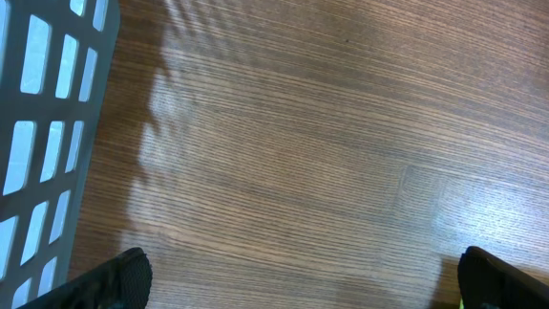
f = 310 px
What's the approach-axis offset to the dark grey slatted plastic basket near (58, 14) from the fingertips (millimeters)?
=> Roughly 78 mm.
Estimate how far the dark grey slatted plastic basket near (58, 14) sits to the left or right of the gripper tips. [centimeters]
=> Left by 10.9 cm.
